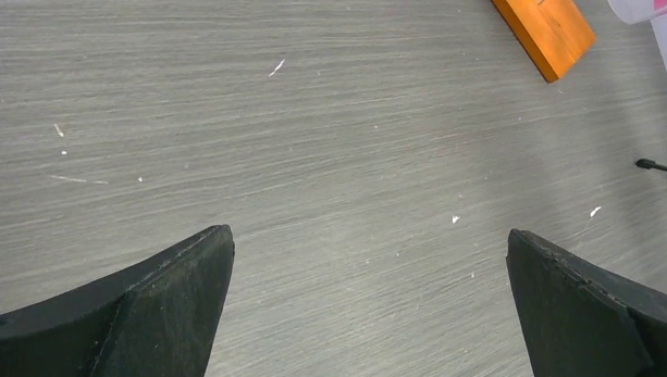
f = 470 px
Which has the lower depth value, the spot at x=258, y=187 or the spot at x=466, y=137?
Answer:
The spot at x=258, y=187.
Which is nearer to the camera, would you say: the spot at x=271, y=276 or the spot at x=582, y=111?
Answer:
The spot at x=271, y=276.
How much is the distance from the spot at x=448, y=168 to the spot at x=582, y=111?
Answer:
Approx. 10.2 inches.
